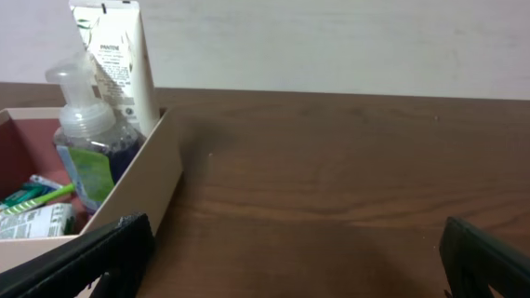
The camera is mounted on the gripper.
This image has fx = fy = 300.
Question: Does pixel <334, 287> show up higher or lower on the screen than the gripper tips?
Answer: Lower.

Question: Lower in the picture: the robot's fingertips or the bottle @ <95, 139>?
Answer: The robot's fingertips.

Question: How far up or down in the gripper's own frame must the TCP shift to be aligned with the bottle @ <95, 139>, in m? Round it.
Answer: 0.05 m down.

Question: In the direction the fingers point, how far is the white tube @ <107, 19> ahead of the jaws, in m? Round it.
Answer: 0.22 m.

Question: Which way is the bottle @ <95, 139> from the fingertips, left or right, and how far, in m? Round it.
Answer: 0.18 m to the left.

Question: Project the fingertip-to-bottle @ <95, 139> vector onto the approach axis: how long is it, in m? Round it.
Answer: 0.17 m.

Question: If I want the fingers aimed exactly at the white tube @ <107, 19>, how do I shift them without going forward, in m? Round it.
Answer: 0.17 m to the left, 0.05 m up.

